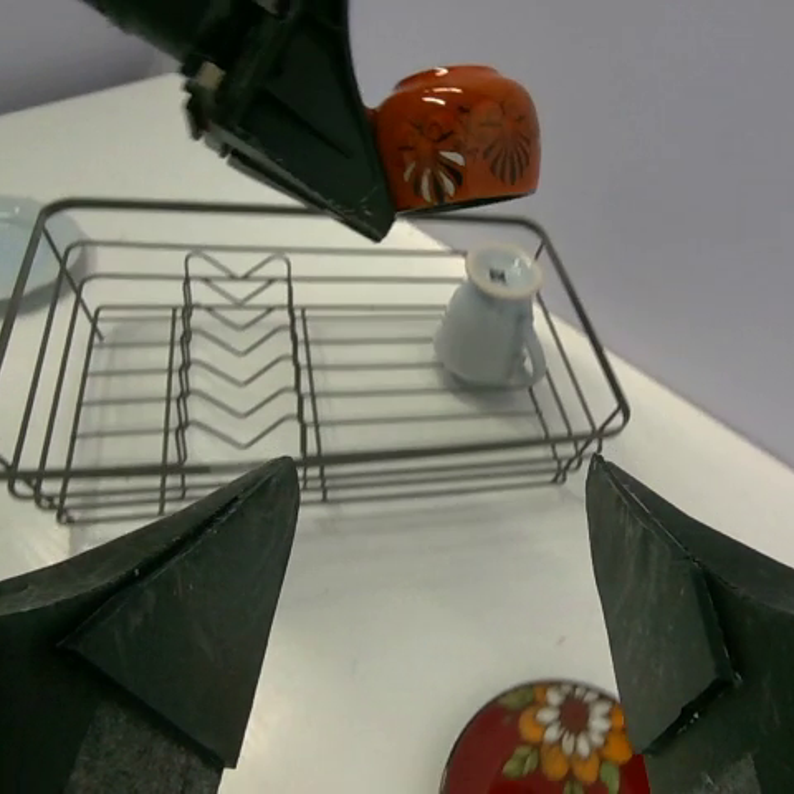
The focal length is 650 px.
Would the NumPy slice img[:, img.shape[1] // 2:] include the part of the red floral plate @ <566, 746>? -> yes
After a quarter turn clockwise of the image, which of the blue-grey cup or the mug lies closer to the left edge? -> the blue-grey cup
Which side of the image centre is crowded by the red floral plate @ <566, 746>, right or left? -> right
